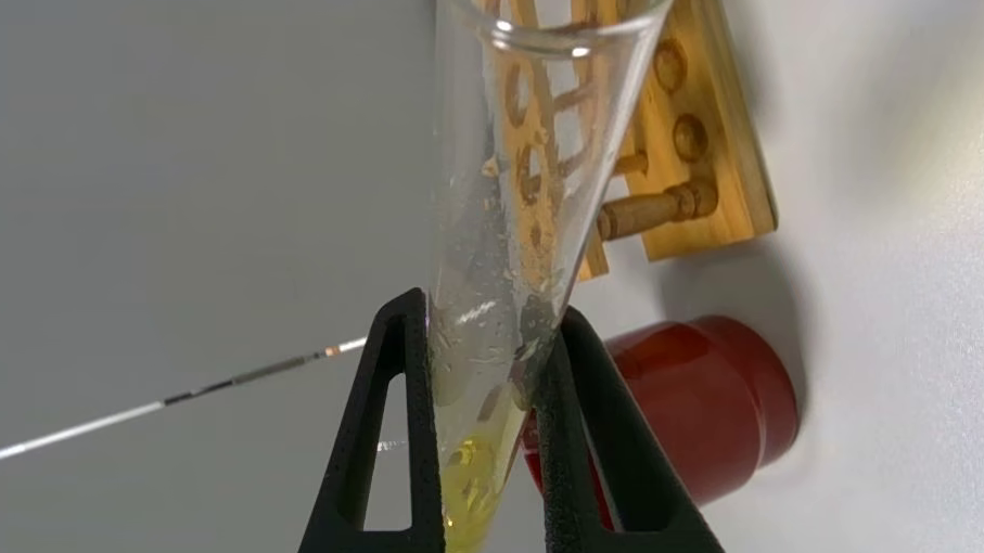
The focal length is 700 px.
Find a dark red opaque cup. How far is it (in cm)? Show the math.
Position in the image: (701, 369)
Edges: (677, 323), (755, 469)
Span in pixels = √((755 - 677)² + (469 - 323)²) = 166 px
Actual span ≈ 6.7 cm
Distance = focal length · actual span / span in pixels = 700 · 6.7 / 166 = 28.3 cm
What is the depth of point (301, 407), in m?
0.436
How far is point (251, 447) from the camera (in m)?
0.425
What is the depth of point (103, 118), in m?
0.405
